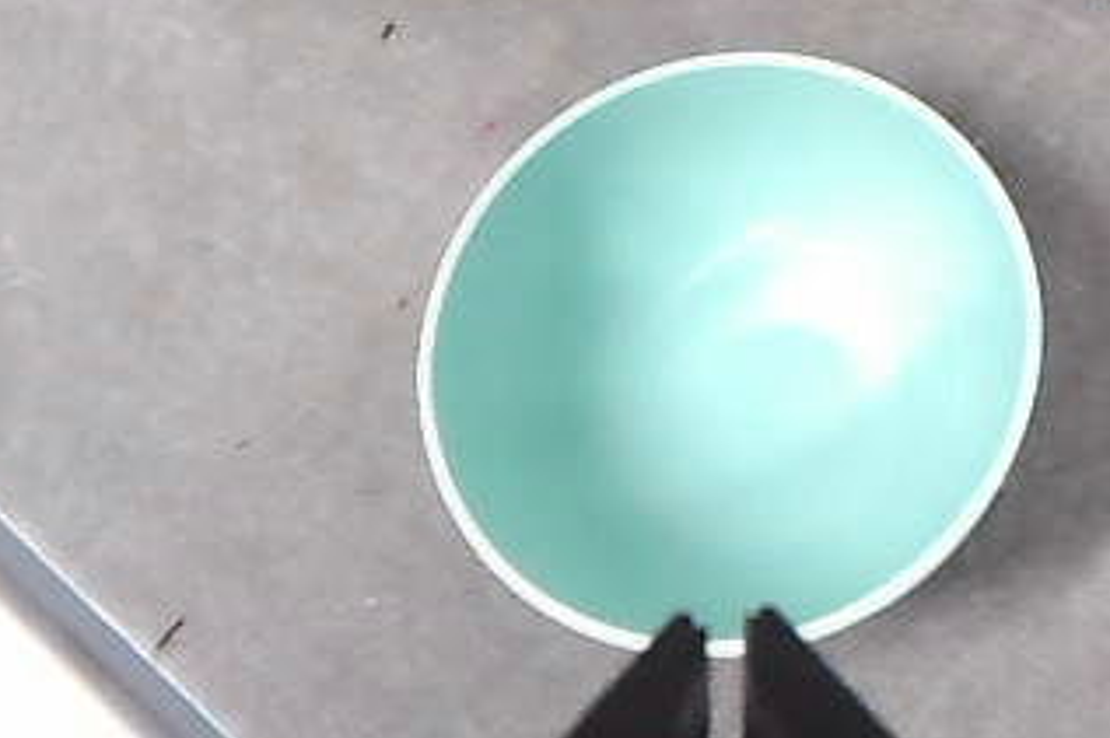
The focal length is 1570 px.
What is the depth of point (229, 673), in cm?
35.5
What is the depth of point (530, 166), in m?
0.308
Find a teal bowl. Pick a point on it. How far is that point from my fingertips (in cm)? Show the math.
Where the fingertips would meet: at (730, 664), depth ≈ 12.3 cm
Teal bowl: at (733, 341), depth ≈ 34.7 cm
Forward = object depth - fingertip depth = 34.7 - 12.3 = 22.4 cm
Right of the fingertips ≈ 0.3 cm
Down from the fingertips ≈ -1.8 cm
Total distance = √(forward² + right² + down²) = √(22.4² + 0.3² + (-1.8)²) = 22.5 cm
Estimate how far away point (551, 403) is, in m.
0.331
